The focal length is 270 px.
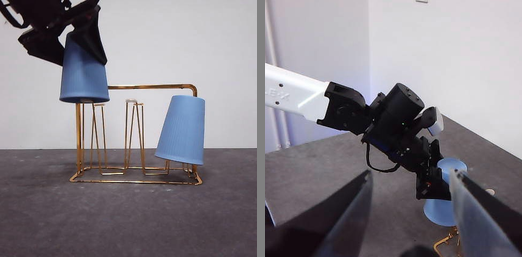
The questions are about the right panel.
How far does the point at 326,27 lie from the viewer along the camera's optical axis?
1365 mm

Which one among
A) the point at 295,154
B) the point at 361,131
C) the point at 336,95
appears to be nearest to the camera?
the point at 336,95

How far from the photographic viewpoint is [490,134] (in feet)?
3.303

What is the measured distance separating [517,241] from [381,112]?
0.381 metres

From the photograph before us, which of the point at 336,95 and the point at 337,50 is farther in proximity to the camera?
the point at 337,50

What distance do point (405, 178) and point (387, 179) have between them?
5.5cm

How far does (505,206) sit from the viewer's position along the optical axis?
9.4 cm

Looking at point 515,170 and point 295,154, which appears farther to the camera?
point 295,154

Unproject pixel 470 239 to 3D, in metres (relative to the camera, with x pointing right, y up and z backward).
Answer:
(0.029, -0.043, -0.105)

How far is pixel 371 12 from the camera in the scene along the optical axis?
4.672 ft

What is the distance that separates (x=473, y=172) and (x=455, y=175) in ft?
2.550

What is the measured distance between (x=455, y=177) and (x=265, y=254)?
8.7 cm

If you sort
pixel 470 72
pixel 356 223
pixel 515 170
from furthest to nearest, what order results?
pixel 470 72 → pixel 515 170 → pixel 356 223

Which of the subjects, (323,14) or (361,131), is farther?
(323,14)

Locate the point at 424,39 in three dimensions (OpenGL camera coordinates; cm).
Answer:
(13.0, 37.7, -115.3)

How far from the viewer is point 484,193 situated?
10.4 centimetres

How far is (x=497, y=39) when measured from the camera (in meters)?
0.869

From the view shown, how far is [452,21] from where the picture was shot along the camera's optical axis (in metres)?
1.004

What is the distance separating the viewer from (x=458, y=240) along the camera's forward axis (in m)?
0.645

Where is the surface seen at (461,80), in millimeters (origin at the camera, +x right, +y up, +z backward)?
(263, 189, -1046)

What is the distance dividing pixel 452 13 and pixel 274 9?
0.787 metres

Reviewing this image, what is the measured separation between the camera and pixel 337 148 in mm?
962

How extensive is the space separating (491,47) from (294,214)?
77.5cm
